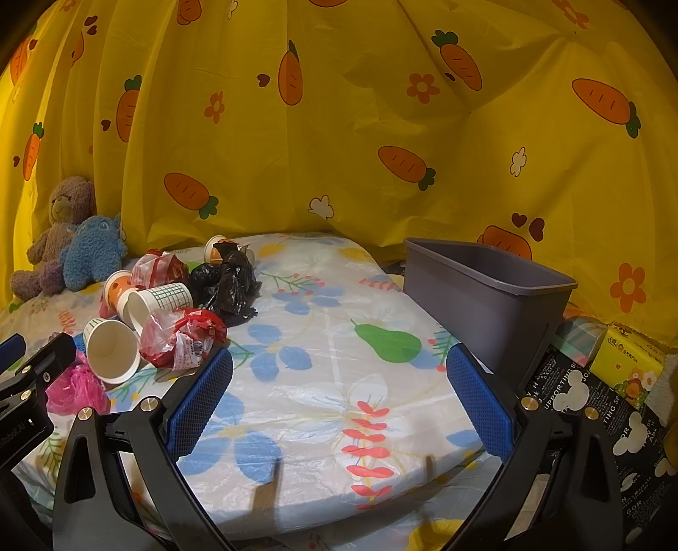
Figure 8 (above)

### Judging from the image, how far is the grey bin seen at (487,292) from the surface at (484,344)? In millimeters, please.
60 mm

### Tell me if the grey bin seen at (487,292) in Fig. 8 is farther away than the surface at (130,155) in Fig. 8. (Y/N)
N

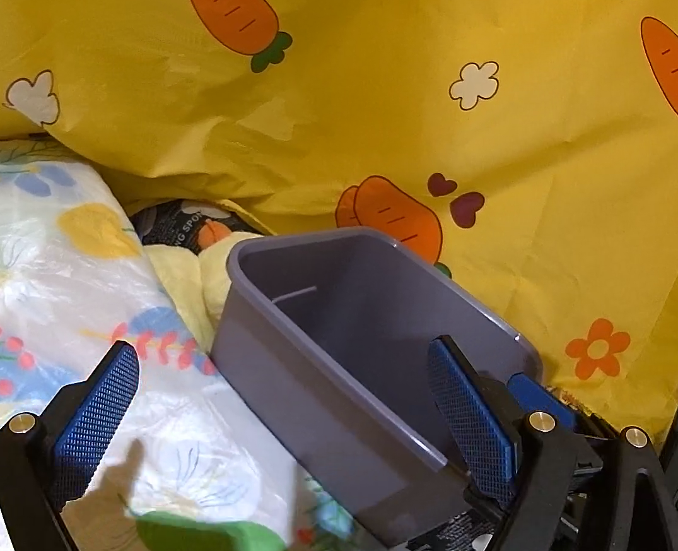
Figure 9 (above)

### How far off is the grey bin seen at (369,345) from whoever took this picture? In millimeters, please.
434 mm

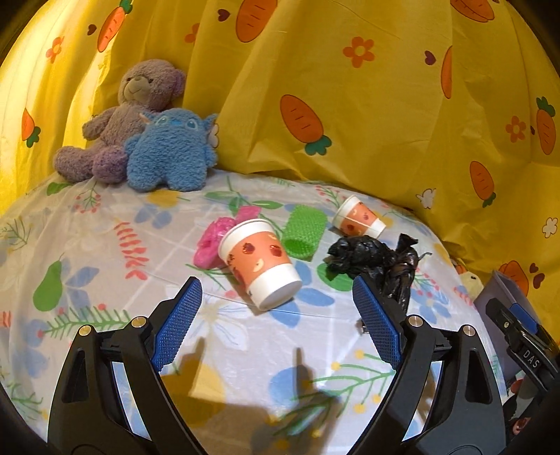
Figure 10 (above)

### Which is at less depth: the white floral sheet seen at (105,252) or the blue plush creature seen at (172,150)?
the white floral sheet

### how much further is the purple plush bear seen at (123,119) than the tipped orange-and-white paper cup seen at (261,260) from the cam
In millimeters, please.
173 mm

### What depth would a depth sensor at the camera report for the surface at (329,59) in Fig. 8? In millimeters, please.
492 mm

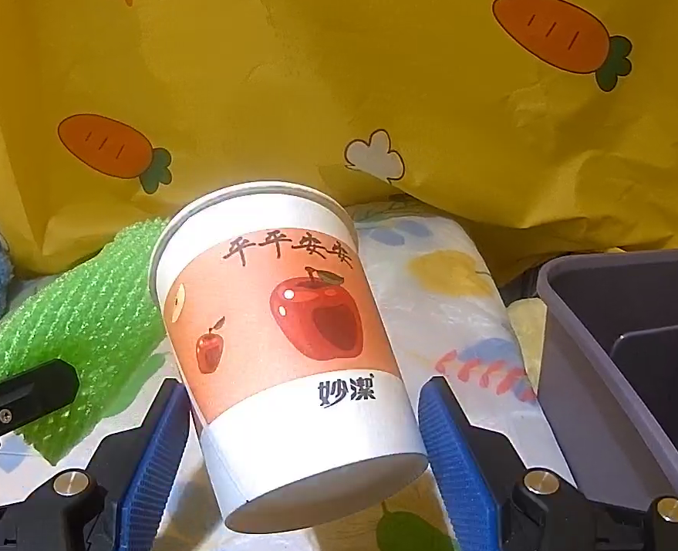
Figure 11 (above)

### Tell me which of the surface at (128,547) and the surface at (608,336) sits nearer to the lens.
the surface at (128,547)

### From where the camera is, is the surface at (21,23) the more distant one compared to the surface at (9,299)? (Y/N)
N

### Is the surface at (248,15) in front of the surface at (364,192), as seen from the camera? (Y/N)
Y

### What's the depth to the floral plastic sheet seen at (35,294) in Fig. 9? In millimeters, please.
204 mm

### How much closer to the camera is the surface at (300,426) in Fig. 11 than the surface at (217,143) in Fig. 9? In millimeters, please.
376 mm

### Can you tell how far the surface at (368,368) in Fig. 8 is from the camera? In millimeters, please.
248 mm

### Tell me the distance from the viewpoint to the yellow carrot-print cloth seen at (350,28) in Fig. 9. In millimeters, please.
441 mm

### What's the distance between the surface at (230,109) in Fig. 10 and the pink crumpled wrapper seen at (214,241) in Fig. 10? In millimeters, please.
282 mm

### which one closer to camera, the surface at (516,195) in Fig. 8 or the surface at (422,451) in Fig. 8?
the surface at (422,451) in Fig. 8

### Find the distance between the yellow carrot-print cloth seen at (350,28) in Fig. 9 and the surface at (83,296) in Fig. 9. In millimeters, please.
456 mm

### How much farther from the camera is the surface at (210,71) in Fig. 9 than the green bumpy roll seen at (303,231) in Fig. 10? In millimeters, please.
96 mm

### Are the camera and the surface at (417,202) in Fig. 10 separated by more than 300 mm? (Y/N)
Y

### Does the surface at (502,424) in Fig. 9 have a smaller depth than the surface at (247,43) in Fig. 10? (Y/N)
Y

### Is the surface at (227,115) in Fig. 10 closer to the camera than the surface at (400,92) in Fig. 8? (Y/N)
Y

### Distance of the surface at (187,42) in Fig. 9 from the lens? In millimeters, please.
354 mm

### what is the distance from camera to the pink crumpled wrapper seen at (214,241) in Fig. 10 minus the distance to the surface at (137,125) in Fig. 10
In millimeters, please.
-161 mm

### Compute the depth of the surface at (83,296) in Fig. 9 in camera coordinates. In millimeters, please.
228 mm

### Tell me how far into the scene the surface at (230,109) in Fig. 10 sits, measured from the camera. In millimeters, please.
371 mm

